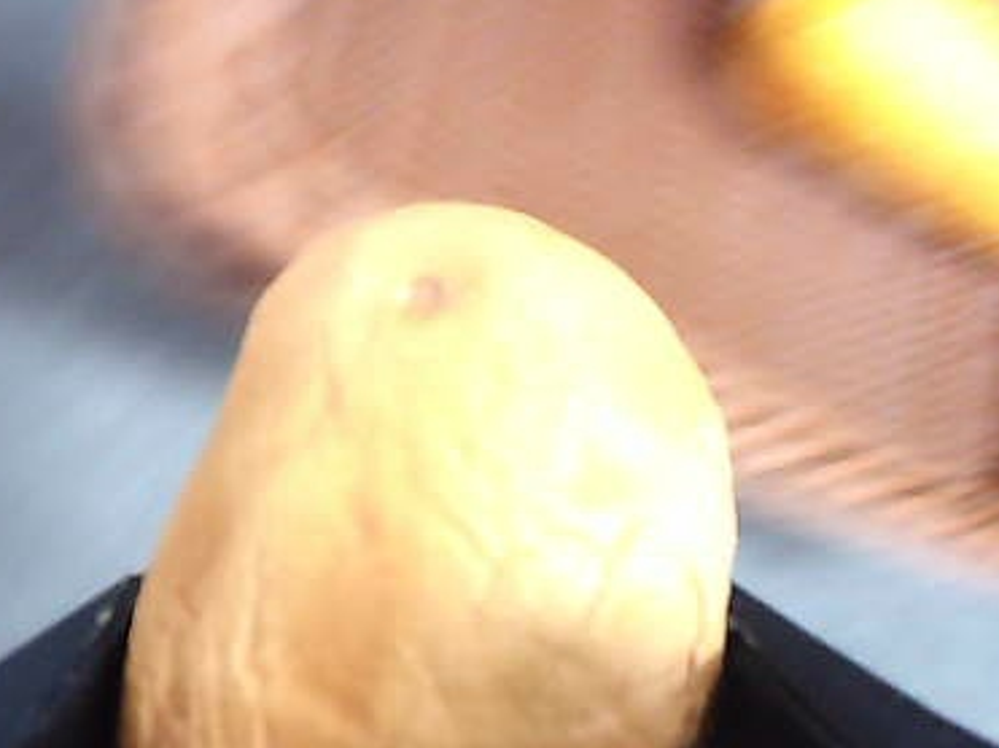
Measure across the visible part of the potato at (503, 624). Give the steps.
Physical span ≈ 5.0 cm
Edge pixels: (142, 593), (721, 643)
Apparent span = √((721 - 142)² + (643 - 593)²) = 581 px
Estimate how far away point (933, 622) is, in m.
0.377
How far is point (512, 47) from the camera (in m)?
0.303
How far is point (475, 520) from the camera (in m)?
0.093
